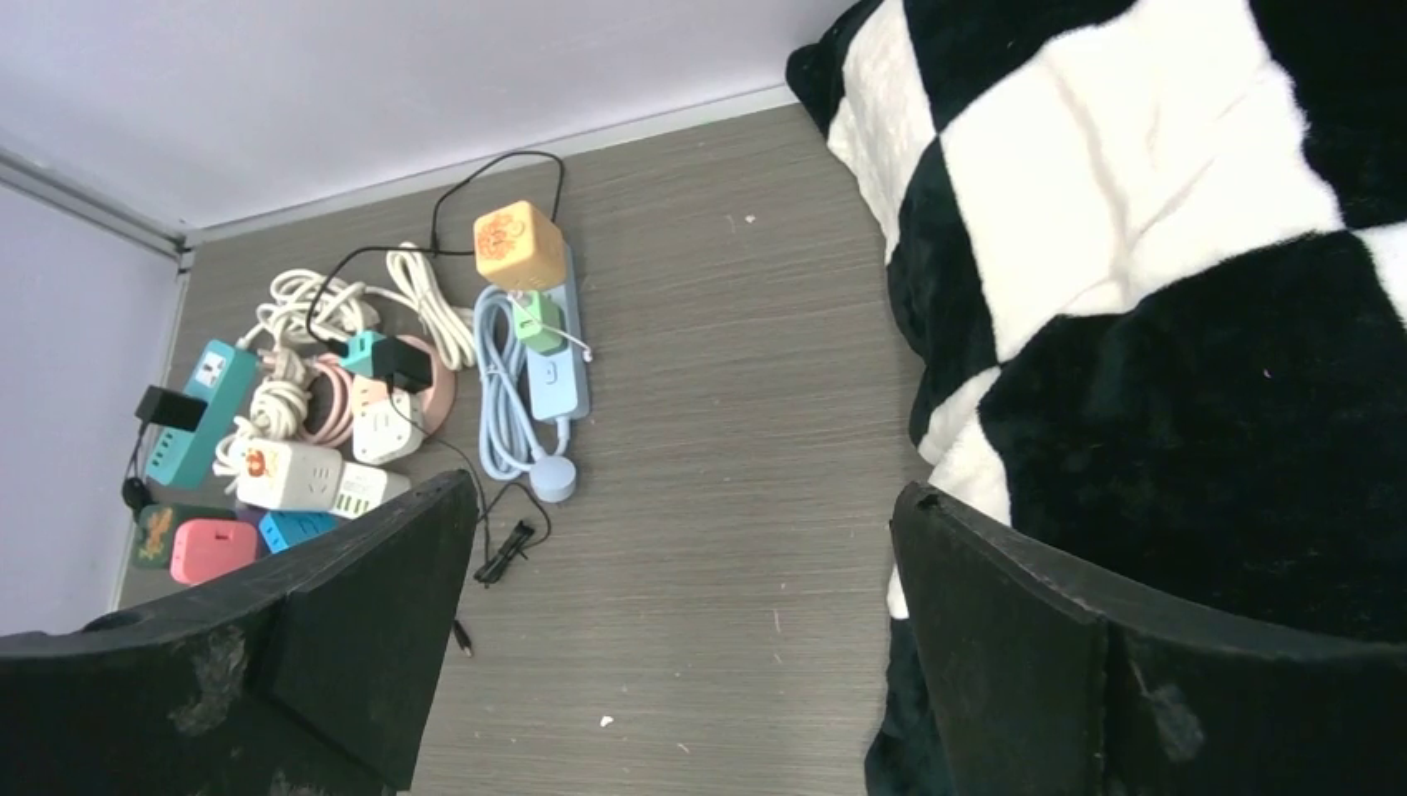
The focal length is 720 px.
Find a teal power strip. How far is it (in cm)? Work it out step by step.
Location: (221, 377)
Opposite edges: (168, 484), (236, 348)
Apparent span = sqrt((236 - 168)^2 + (484 - 348)^2) = 152 px
Physical span ≈ 15.6 cm
Depth = focal length * physical span / apparent span = 720 * 15.6 / 152 = 73.9 cm
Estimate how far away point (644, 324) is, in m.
0.623
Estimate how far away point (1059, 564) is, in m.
0.097
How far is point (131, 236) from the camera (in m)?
0.874
